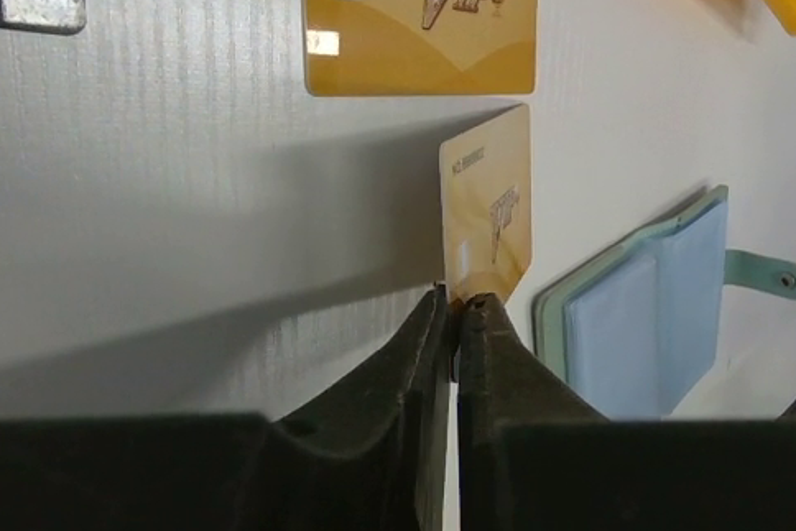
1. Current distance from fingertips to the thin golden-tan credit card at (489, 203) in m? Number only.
0.031
